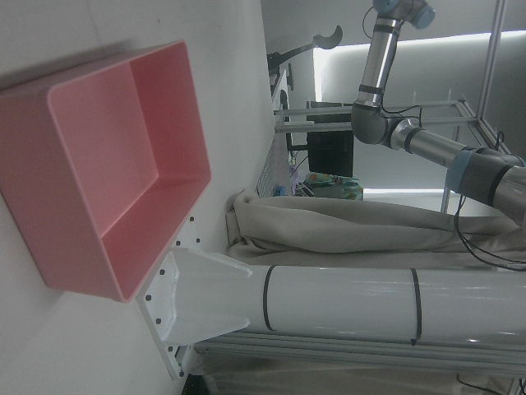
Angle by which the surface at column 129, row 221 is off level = 88°
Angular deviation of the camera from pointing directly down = 78°
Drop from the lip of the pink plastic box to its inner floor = 100 mm
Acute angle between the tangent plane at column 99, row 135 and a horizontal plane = 1°
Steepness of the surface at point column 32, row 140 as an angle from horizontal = 85°
